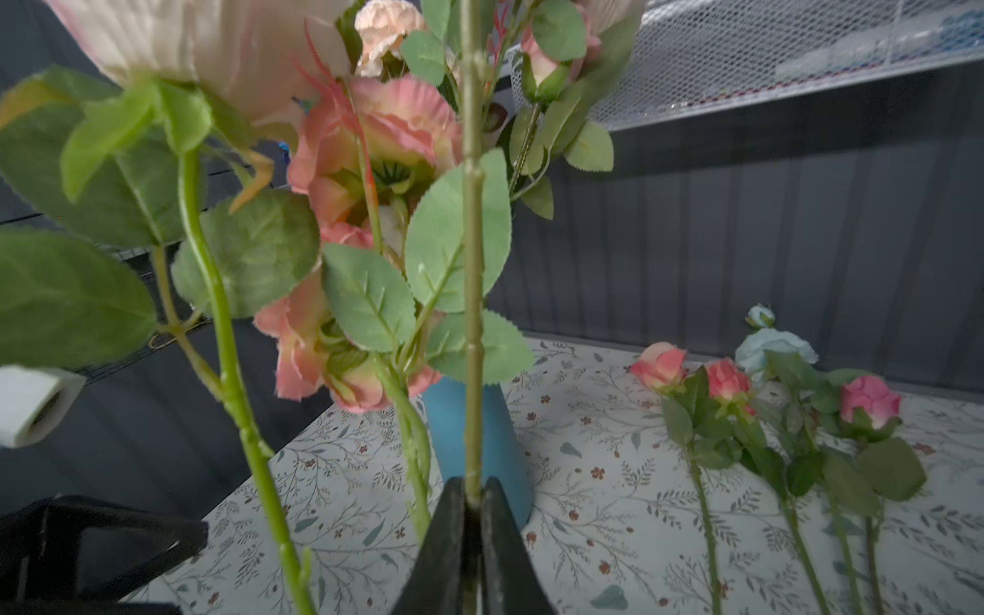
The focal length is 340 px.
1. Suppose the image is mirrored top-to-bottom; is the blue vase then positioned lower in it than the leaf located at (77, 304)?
No.
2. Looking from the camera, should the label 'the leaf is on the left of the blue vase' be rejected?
No.
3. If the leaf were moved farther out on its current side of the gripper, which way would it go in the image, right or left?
Left.
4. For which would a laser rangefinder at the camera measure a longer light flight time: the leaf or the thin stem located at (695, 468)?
The thin stem.
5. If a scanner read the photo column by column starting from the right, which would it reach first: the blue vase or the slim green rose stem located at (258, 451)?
The blue vase.
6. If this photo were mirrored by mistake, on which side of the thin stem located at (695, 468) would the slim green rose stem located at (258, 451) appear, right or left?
Right.
